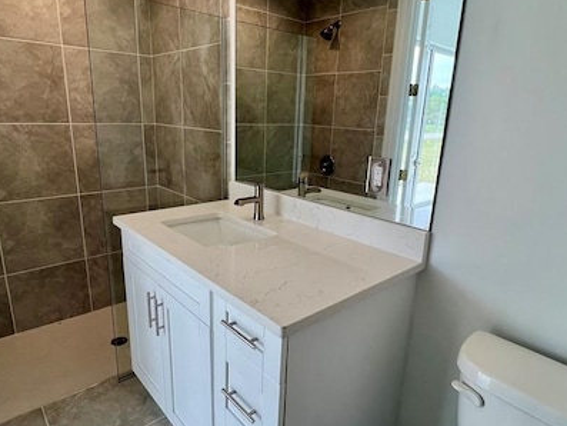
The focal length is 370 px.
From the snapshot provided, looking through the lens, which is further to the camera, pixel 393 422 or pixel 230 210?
pixel 230 210

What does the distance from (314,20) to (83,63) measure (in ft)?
4.77

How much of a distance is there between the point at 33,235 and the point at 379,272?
6.72 ft

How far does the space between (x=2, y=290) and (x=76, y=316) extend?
0.46 meters

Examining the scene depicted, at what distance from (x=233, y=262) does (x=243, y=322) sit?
262 millimetres

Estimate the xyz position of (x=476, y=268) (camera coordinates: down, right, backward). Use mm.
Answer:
(165, 579, -1131)

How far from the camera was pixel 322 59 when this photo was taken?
1.51 m

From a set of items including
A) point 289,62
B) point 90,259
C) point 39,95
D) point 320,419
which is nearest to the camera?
point 320,419

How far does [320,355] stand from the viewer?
1.00 m

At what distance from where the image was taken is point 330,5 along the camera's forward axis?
1.44m

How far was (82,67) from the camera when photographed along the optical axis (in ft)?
7.07

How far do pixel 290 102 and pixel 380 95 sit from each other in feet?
1.58

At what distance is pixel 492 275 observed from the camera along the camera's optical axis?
3.62ft

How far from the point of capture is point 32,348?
213 cm

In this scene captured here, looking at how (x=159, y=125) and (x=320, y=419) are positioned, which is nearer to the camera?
(x=320, y=419)

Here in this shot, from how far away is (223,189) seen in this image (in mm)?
2050

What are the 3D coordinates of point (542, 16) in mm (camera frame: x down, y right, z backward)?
(-482, 633, -922)

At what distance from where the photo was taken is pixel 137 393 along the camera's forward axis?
180cm

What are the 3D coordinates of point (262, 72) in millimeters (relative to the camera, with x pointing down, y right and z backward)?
(-666, -102, -1762)

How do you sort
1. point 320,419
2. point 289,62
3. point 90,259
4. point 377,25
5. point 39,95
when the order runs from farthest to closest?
point 90,259
point 39,95
point 289,62
point 377,25
point 320,419

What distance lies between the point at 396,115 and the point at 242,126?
2.76 feet

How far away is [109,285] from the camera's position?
99.8 inches

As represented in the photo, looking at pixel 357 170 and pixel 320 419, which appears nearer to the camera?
pixel 320 419
